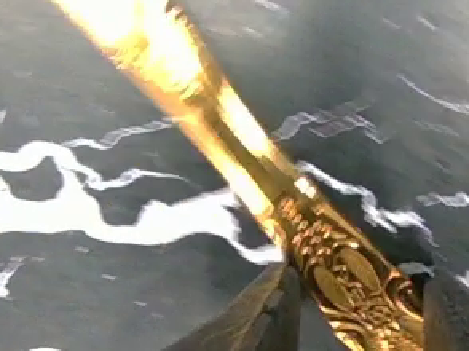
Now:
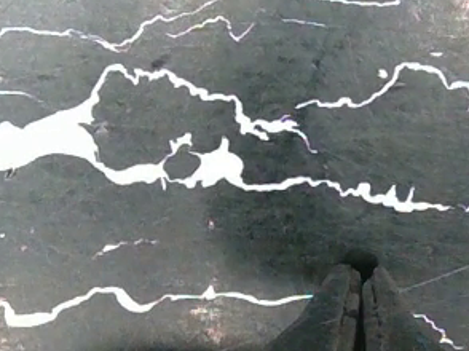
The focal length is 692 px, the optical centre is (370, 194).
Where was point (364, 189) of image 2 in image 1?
out of view
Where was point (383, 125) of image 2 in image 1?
out of view
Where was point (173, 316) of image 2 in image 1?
out of view
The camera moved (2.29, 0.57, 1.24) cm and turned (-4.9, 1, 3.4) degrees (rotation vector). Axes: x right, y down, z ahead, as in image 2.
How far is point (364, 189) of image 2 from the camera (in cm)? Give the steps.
In image 1: out of view, so can't triangulate
Depth ≈ 14.3 cm
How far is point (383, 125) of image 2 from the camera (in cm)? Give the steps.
In image 1: out of view, so can't triangulate
Depth ≈ 13.8 cm
